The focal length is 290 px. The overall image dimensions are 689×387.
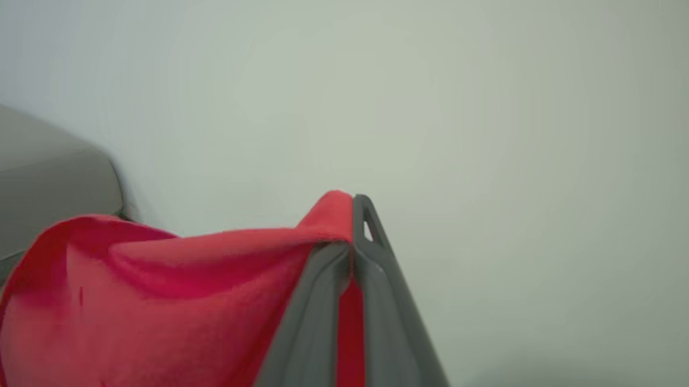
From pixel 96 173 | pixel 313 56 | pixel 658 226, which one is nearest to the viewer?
pixel 658 226

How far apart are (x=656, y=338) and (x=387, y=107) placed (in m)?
0.460

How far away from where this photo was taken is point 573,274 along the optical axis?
37.5 centimetres

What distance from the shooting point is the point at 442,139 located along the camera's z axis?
0.411 meters

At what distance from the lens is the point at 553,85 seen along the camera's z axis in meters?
0.322

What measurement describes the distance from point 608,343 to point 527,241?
175mm

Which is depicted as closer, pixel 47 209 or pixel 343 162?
pixel 343 162

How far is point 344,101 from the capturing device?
0.476 metres

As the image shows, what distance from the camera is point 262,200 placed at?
67.5 cm

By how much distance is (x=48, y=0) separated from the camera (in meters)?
0.665

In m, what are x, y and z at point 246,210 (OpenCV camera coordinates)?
(-0.241, 0.043, 0.718)

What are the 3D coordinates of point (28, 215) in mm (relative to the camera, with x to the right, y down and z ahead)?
(-835, 58, 703)

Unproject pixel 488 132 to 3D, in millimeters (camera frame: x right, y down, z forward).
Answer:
(186, -79, 376)

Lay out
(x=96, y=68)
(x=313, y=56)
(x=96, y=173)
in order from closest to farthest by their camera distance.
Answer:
(x=313, y=56) < (x=96, y=68) < (x=96, y=173)

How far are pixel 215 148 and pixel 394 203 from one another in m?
0.481

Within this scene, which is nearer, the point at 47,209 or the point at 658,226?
the point at 658,226

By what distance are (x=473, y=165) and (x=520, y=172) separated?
5.7 centimetres

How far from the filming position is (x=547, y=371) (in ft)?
1.416

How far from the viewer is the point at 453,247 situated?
455mm

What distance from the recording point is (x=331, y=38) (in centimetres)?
45.0

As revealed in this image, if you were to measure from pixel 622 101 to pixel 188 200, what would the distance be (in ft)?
3.095

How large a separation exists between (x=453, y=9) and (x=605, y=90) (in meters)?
0.191

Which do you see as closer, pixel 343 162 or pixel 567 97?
pixel 567 97
